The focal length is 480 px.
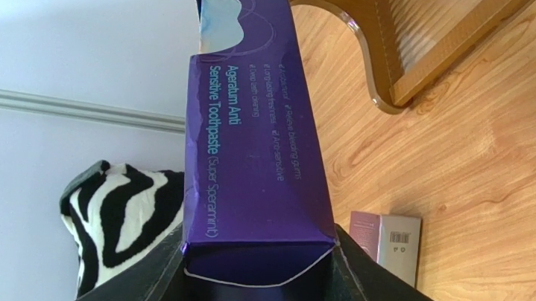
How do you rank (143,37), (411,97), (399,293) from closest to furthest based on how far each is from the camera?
1. (399,293)
2. (411,97)
3. (143,37)

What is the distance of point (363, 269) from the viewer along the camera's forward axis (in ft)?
0.318

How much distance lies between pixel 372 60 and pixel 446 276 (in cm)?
20.9

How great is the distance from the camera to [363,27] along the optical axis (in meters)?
0.484

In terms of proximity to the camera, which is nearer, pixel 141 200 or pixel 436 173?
pixel 436 173

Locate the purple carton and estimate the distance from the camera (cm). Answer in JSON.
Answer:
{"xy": [254, 159], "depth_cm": 12.8}

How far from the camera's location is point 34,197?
39.37 inches

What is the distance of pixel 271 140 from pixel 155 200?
0.821 meters

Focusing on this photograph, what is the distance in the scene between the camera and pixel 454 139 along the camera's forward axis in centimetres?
39.8

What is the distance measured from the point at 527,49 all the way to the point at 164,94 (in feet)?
2.732

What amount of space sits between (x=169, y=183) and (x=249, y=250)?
86.2 centimetres

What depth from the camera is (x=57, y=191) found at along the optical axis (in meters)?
1.018

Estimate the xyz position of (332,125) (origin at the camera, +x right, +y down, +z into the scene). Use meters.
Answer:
(0.082, -0.032, 0.615)

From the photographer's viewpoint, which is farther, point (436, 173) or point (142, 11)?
point (142, 11)

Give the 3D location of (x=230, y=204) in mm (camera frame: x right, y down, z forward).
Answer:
(-9, 13, 117)

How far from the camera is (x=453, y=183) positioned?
39.2cm

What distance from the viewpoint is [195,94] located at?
0.147 m

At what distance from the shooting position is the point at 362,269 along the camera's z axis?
97mm
